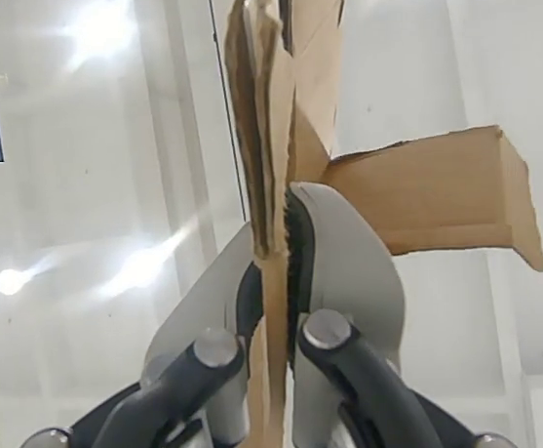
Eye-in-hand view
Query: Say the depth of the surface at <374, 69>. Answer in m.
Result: 4.325 metres
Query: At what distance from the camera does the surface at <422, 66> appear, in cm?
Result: 411.2 centimetres
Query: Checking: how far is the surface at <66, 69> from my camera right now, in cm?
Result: 416.2 centimetres
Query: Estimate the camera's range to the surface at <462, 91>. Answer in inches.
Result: 156.5 inches
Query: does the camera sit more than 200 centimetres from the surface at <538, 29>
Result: yep
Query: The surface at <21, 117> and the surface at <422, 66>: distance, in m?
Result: 3.556 metres
